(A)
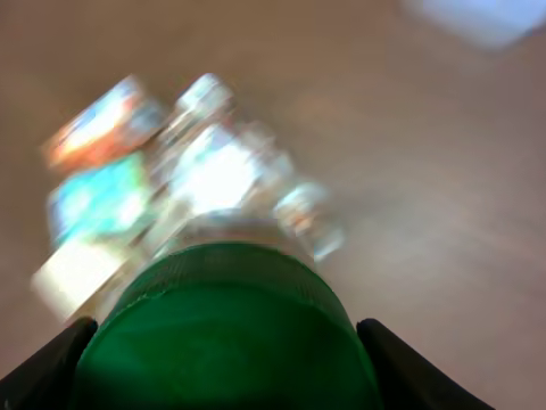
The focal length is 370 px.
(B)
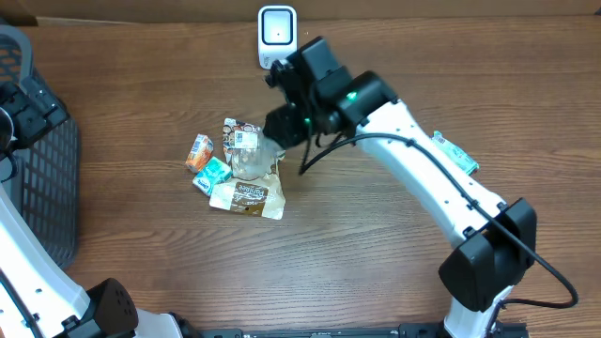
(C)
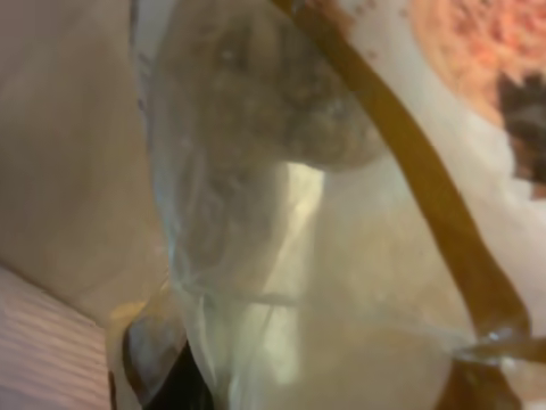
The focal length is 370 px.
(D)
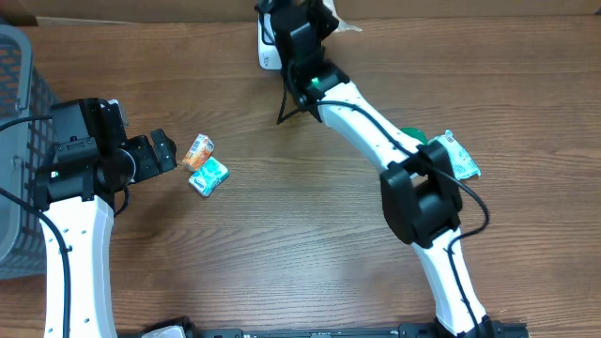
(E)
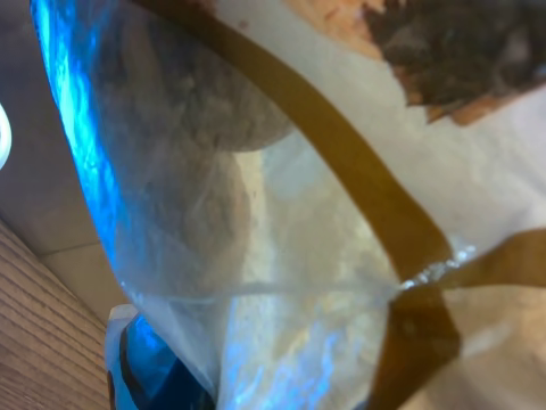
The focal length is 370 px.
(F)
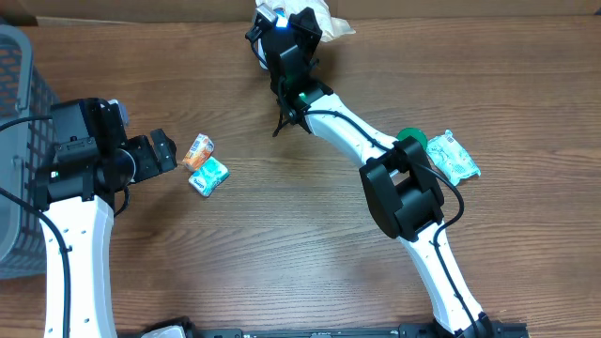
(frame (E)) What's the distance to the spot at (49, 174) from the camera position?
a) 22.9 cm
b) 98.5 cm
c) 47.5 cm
a
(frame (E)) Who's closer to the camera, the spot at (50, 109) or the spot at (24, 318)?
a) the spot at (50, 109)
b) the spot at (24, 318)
a
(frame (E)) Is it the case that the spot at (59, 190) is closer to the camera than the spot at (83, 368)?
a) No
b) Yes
b
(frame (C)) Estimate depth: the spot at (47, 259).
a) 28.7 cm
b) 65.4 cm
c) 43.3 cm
a
